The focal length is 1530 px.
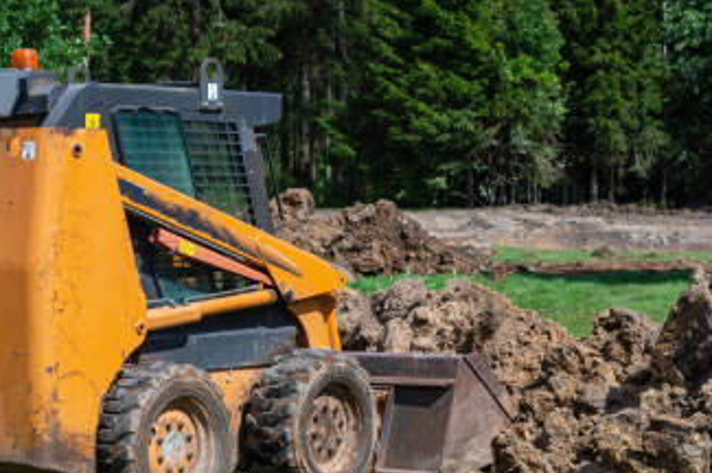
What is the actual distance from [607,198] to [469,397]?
44.5m

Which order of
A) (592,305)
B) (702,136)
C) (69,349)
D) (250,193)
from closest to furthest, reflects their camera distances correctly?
1. (69,349)
2. (250,193)
3. (592,305)
4. (702,136)

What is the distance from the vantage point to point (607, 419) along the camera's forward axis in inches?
423

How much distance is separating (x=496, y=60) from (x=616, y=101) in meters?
5.07

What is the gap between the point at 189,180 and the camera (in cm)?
1030

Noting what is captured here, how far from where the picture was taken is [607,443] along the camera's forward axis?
10.1 meters

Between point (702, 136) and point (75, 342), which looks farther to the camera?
point (702, 136)

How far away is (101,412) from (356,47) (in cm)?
4655

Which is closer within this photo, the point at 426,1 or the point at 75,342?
the point at 75,342

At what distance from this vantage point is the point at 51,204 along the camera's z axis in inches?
349

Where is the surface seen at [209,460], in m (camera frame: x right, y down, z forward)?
(-0.94, 1.43, 9.76)

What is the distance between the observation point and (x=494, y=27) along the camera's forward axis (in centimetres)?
4963

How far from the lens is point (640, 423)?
1036 centimetres

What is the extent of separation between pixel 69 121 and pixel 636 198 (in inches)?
1876

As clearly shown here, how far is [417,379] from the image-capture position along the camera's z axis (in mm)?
11101

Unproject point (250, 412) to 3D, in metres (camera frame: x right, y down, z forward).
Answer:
(-0.70, 1.17, 10.18)

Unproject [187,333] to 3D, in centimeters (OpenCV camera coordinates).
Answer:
(-111, 64, 1010)

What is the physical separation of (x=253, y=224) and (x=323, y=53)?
48731 mm

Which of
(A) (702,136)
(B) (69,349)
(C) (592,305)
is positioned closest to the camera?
(B) (69,349)

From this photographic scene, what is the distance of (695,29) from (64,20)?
20992 mm

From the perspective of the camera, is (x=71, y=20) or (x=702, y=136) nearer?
(x=71, y=20)

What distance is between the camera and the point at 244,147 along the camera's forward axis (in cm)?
1078

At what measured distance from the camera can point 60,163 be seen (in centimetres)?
894
